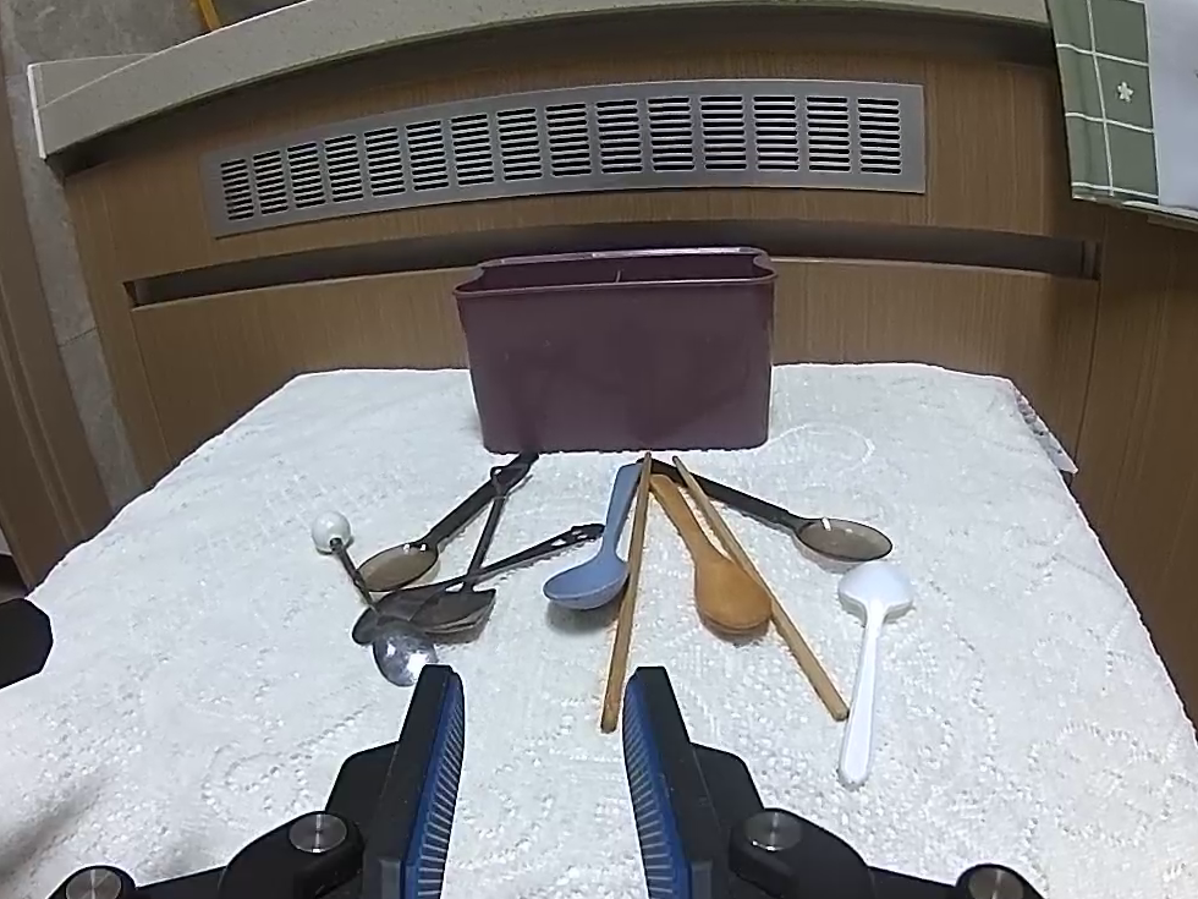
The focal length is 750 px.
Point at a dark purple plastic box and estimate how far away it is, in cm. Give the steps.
Pixel: (603, 346)
Opposite edges: (468, 354), (770, 346)
Size in pixels = √((770 - 468)² + (354 - 346)²) = 302 px
Actual size ≈ 17.8 cm
Distance = focal length × actual size / size in pixels = 750 × 17.8 / 302 = 44.2 cm
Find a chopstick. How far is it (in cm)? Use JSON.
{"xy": [806, 661], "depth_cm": 27.9}
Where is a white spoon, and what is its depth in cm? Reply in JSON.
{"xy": [874, 590], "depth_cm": 30.3}
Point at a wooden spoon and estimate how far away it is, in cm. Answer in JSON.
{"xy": [731, 601], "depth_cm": 30.8}
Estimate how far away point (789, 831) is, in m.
0.076
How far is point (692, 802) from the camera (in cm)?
8.6
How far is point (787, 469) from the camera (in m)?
0.418
